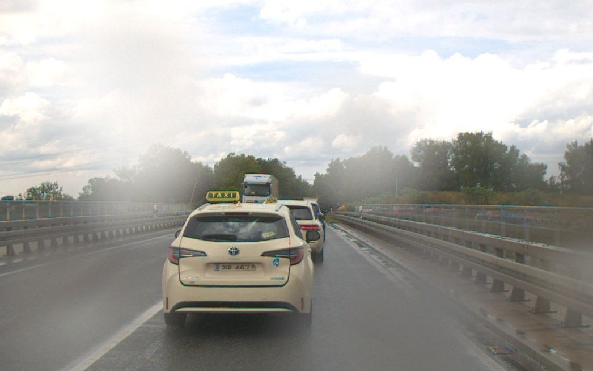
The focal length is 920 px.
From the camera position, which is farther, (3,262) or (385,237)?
(385,237)

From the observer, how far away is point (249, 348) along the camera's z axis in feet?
31.2

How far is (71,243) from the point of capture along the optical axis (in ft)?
91.8

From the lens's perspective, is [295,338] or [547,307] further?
[547,307]

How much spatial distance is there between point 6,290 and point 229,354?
21.4 ft

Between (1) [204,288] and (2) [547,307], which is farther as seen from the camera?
(2) [547,307]

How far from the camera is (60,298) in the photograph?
13.6 m

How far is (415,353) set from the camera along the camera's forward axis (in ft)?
30.1

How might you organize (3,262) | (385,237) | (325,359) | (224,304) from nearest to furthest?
(325,359)
(224,304)
(3,262)
(385,237)

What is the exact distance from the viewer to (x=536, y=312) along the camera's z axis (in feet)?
38.0

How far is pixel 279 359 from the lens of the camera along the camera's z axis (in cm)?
868

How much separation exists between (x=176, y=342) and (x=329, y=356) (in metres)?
1.85

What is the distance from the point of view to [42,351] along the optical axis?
9.14 metres

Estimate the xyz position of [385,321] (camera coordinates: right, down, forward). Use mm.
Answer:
(1116, 1625, 11444)

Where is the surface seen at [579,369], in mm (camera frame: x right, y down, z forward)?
(2433, 1505, 7796)

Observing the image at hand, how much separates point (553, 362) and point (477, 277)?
290 inches

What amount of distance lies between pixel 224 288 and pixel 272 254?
0.64 meters

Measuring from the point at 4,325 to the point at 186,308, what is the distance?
8.01ft

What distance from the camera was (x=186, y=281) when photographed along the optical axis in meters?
9.91

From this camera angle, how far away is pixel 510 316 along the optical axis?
37.1 ft

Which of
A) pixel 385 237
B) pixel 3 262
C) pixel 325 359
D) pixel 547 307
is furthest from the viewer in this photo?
pixel 385 237

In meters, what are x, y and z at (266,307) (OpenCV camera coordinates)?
(-0.32, 1.26, 9.89)

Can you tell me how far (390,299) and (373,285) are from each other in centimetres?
298
